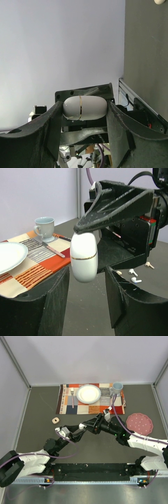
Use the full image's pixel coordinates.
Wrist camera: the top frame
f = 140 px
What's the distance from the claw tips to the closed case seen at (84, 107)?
2.0 cm.
